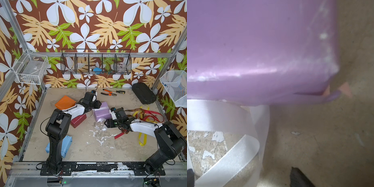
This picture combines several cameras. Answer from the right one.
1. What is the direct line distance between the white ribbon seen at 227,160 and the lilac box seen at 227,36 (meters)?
Best guess: 0.110 meters.
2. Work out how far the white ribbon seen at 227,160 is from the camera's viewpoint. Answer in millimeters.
Roughly 123 millimeters from the viewpoint.
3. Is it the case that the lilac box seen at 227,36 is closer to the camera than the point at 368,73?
Yes
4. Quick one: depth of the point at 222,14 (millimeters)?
Roughly 65 millimeters from the viewpoint.
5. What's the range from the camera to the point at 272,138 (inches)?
The depth is 5.0 inches.
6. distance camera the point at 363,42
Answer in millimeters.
131 millimeters, roughly.
